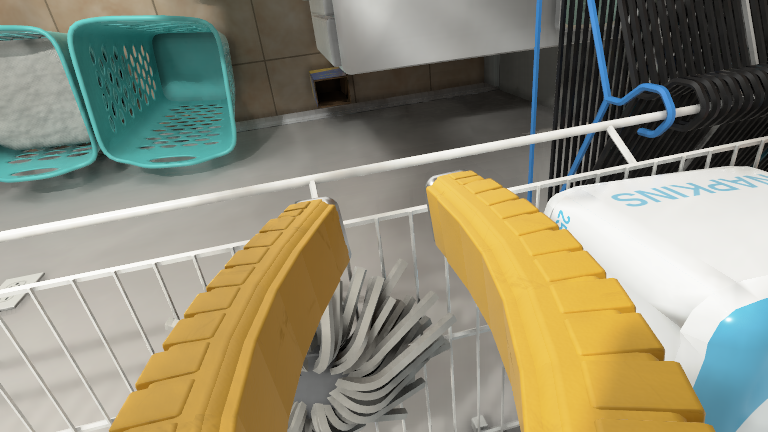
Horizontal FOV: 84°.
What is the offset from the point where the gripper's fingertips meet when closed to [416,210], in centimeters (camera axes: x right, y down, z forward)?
(2.3, -0.6, 14.5)

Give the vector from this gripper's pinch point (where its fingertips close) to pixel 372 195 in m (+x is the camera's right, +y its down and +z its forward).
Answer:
(-0.029, -0.052, 0.864)

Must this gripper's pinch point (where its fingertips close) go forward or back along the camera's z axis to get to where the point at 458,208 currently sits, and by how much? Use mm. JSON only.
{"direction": "back", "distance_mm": 33}

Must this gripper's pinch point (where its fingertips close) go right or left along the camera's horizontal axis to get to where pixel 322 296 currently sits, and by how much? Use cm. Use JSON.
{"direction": "left", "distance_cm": 2.2}

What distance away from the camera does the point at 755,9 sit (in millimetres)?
460

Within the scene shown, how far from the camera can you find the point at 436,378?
528 mm

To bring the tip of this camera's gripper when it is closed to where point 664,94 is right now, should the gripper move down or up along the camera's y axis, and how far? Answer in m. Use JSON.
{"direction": "up", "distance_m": 0.106}

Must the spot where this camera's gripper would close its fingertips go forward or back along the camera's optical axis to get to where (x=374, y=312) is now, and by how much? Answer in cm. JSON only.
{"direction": "forward", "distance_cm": 13.6}

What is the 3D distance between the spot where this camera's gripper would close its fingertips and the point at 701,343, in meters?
0.16

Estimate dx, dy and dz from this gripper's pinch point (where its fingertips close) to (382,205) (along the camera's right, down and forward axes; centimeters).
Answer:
(-0.4, -2.6, 80.9)

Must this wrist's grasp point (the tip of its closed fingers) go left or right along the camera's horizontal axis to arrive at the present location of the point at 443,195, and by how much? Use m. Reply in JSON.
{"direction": "right", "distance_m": 0.019}

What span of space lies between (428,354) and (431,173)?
821 mm

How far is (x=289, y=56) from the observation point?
175.8 cm

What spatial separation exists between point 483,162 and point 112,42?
116.9cm

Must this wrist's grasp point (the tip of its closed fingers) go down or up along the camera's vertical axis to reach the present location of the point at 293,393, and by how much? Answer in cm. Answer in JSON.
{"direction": "down", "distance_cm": 4.4}

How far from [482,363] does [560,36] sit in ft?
1.39

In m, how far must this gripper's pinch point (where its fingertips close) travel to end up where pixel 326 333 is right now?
0.13

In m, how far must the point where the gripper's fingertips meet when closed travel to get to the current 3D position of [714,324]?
0.16

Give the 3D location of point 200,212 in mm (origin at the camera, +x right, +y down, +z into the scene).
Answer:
(-451, -9, 1055)

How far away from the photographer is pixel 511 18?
3.150 feet
